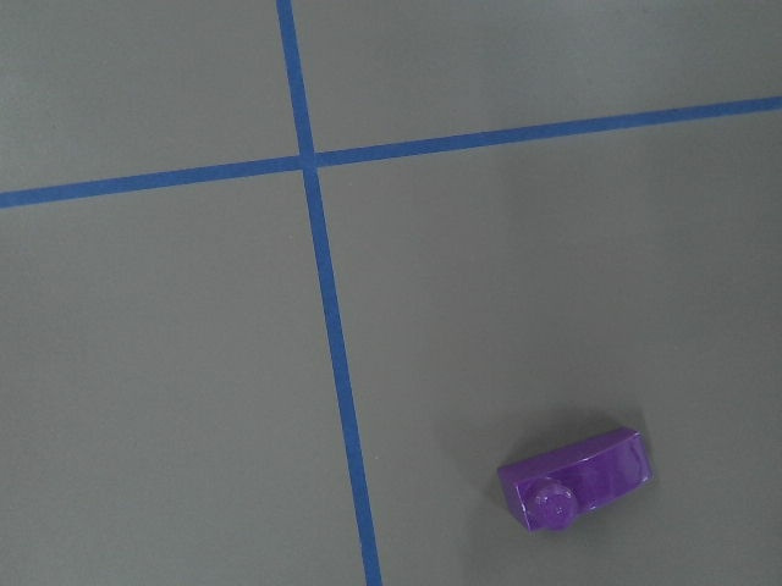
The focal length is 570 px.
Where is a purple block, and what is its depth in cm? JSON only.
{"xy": [552, 487], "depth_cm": 32.8}
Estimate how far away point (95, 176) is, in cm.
36.6
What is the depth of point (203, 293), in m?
0.367
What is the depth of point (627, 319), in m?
0.393
